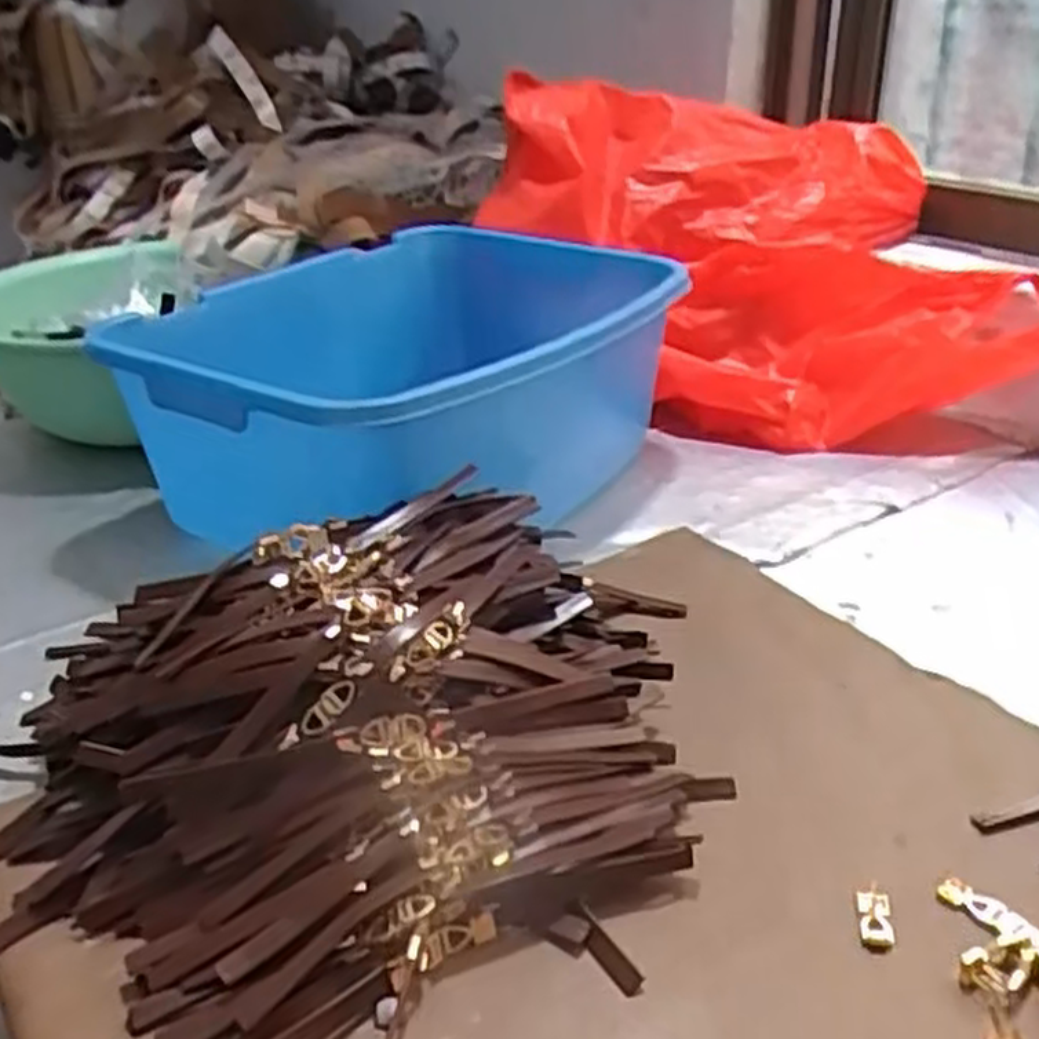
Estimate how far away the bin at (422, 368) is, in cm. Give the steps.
Endpoints: (84, 342), (684, 293)
Actual size: about 42.8 cm
Apparent size = sqrt((684 - 84)^2 + (342 - 293)^2) = 602 px
Focal length: about 1050 px
Depth = focal length * actual size / apparent size = 1050 * 42.8 / 602 = 74.7 cm
